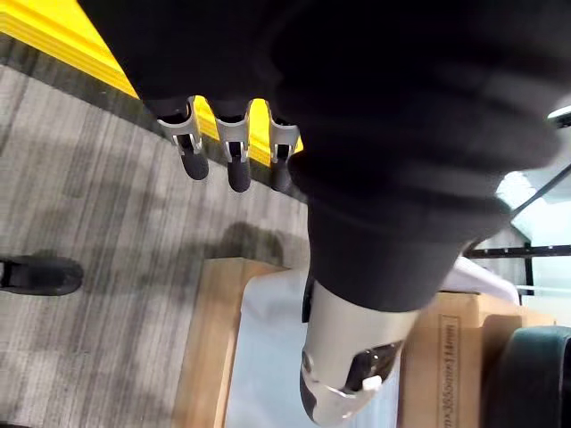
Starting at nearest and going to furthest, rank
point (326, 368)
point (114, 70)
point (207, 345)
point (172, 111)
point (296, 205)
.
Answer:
point (326, 368) < point (172, 111) < point (114, 70) < point (207, 345) < point (296, 205)

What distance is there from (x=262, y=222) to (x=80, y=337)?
440mm

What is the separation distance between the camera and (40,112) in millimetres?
472

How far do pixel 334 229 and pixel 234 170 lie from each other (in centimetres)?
13.9

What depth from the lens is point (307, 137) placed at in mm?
61

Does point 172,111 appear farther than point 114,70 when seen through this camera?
No

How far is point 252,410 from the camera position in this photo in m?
0.452

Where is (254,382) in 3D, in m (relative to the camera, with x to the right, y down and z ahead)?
(-0.064, 0.273, 0.466)

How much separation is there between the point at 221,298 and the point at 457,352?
18.68 inches

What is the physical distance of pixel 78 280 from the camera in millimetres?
470

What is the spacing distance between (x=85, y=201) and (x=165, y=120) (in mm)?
488

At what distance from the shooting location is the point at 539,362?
18.2 cm

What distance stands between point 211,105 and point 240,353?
495 millimetres

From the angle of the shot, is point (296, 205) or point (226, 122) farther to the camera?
point (296, 205)

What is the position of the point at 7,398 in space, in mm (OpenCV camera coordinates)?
(-449, 275, 414)

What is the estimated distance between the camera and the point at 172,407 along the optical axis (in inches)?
21.79

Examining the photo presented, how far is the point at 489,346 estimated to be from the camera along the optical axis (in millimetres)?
218

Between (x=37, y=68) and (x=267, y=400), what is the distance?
0.697 m

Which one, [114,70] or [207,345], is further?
[207,345]

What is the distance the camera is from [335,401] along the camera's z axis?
112 millimetres

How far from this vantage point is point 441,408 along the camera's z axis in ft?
0.753

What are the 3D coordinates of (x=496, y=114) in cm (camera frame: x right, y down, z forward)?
(3.5, -1.9, 4.5)

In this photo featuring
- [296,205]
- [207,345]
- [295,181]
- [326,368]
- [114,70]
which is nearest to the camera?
[295,181]
